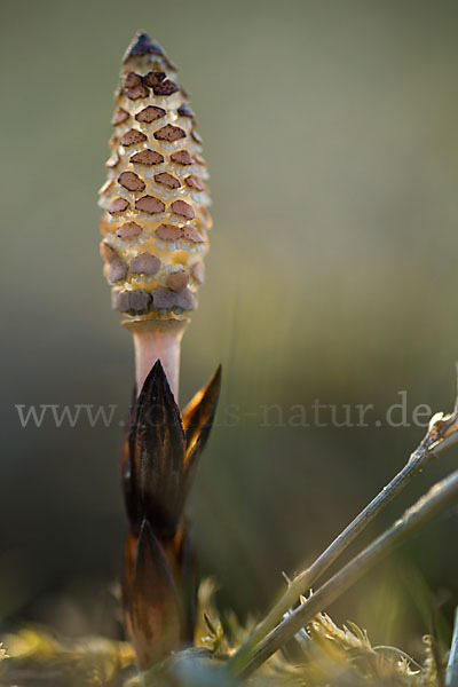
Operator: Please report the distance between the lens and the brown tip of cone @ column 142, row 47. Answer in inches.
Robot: 3.1
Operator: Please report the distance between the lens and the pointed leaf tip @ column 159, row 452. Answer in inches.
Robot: 3.0
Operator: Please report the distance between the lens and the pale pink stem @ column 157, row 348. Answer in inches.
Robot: 3.2
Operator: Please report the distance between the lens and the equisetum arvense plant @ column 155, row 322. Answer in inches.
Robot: 3.2
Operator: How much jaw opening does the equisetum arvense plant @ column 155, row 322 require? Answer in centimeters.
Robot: 0.8
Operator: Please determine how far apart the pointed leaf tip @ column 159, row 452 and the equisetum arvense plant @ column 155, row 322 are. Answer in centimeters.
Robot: 1.3
